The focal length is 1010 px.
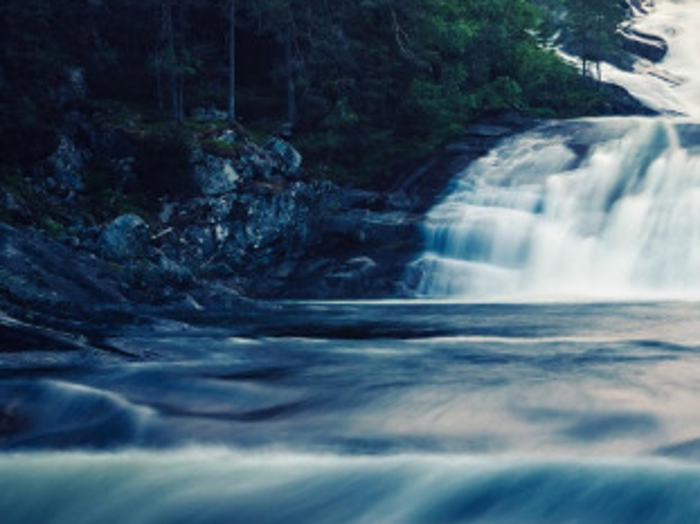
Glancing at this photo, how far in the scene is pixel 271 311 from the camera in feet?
83.5

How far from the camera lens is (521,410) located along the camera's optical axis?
39.3 feet

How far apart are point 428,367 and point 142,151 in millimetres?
20192

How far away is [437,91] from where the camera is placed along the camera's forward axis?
1537 inches

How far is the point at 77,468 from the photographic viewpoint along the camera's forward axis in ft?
31.4

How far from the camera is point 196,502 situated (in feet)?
28.9

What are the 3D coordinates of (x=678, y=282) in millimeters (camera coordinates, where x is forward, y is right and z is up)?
(27313, 9046, -485)

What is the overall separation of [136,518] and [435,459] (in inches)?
113

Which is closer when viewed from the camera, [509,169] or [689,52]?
[509,169]

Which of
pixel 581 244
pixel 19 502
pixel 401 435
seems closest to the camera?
pixel 19 502

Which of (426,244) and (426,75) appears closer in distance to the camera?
(426,244)

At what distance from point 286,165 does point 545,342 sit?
18.1m

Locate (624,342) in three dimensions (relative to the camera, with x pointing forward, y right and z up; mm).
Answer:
(17050, 4676, -1314)

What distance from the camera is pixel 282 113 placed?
39.1 m

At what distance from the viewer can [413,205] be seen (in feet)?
107

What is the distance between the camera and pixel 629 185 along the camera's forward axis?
3118cm

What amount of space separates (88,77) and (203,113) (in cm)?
504

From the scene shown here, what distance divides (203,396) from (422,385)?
9.51ft

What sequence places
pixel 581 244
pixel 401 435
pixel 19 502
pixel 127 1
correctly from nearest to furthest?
pixel 19 502 < pixel 401 435 < pixel 581 244 < pixel 127 1

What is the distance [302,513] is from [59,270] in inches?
679

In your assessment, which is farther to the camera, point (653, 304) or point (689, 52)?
point (689, 52)

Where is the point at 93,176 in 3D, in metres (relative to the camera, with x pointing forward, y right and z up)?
(32.66, -8.12, 2.87)

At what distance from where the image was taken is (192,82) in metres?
40.1
